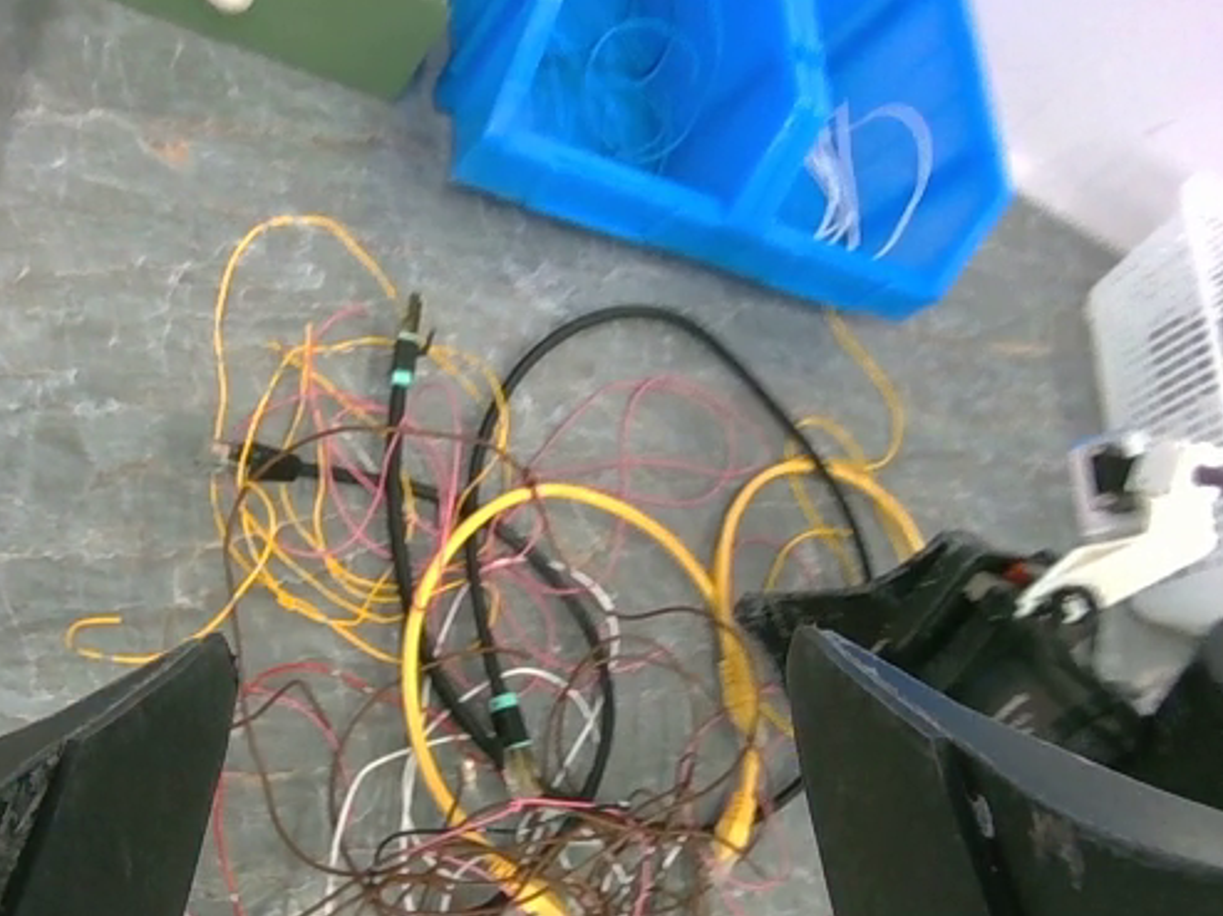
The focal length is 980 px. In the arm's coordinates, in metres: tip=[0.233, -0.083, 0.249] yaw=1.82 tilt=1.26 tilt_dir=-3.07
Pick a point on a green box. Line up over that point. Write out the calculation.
Green box: pixel (333, 13)
Where the gripper would land: (197, 787)
Gap right in the picture: about 0.015 m
Gap up in the picture: about 0.331 m
Picture right, in the arm's axes = (cos(yaw), sin(yaw)) = (cos(1.82), sin(1.82)) = (-0.247, 0.969)
Picture up, in the arm's axes = (-sin(yaw), cos(yaw)) = (-0.969, -0.247)
Move = gap right * picture right + gap up * picture up = 0.015 * (-0.247, 0.969) + 0.331 * (-0.969, -0.247) = (-0.324, -0.067) m
Goal = tip + move = (0.233, -0.083) + (-0.324, -0.067) = (-0.091, -0.150) m
Length of the move = sqrt((-0.324)^2 + (-0.067)^2) = 0.331 m
Already lined up (within 0.02 m)? 0.331 >= 0.02, so no
